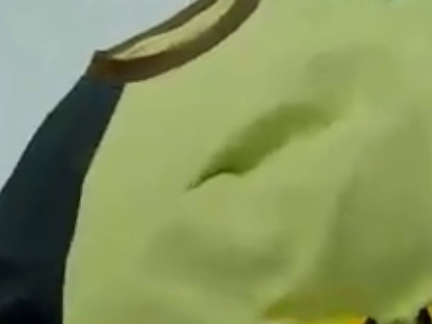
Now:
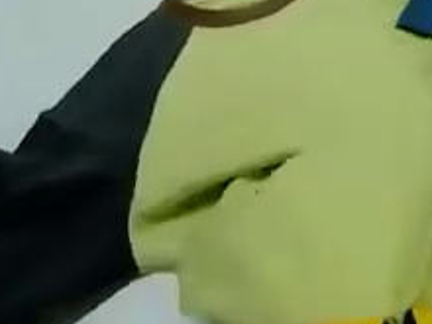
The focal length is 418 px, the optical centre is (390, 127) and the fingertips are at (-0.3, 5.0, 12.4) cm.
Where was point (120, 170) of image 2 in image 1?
[49, 292]
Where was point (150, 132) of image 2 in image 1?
[77, 233]
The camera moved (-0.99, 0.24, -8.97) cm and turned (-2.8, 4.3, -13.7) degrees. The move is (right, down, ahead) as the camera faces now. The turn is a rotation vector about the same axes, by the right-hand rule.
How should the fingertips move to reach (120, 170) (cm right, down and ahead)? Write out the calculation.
Same point in image 1: (49, 292)
Lens distortion: too large to triangulate
Depth ~ 19.8 cm
Right of the camera ~ -15.1 cm
Down from the camera ~ 2.4 cm
Offset = (right, down, depth) - fingertips = (-15.1, 2.4, 19.8) - (-0.3, 5.0, 12.4) = (-14.8, -2.6, 7.4) cm
Would the fingertips close on that exact spot? no
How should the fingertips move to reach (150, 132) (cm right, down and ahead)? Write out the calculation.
Same point in image 1: (77, 233)
Lens distortion: too large to triangulate
Depth ~ 22.0 cm
Right of the camera ~ -14.3 cm
Down from the camera ~ 0.3 cm
Offset = (right, down, depth) - fingertips = (-14.3, 0.3, 22.0) - (-0.3, 5.0, 12.4) = (-14.0, -4.7, 9.6) cm
Would the fingertips close on that exact spot? no
